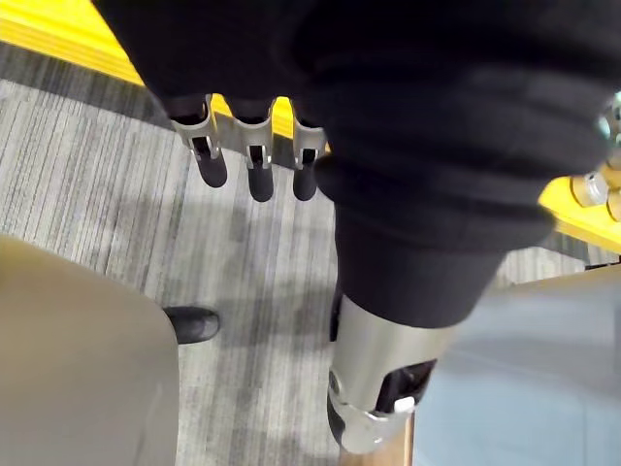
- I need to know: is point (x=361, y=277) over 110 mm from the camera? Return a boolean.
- False
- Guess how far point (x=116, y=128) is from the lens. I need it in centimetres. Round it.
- 58 cm or so.
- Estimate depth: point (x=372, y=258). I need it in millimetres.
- It's about 69 mm away.
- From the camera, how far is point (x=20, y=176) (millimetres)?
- About 511 mm from the camera.
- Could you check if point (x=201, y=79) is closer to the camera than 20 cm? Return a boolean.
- True
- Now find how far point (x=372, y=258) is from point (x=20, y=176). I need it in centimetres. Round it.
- About 70 cm, straight-line.
